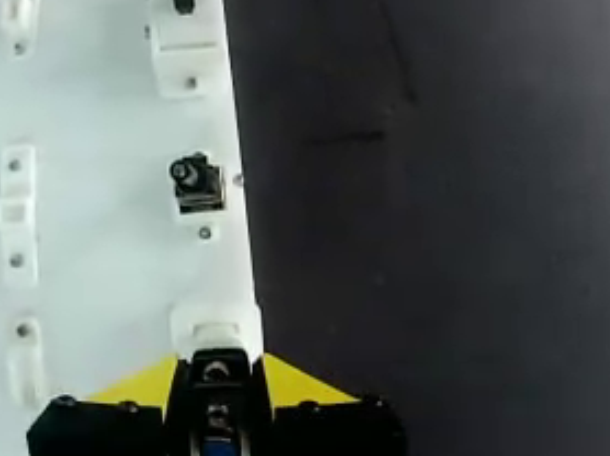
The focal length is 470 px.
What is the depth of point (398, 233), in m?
0.197
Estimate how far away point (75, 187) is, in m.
0.183
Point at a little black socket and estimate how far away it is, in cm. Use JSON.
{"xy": [196, 183], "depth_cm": 16.5}
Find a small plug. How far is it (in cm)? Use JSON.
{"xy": [220, 452], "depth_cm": 8.7}
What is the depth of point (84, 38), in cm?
19.2
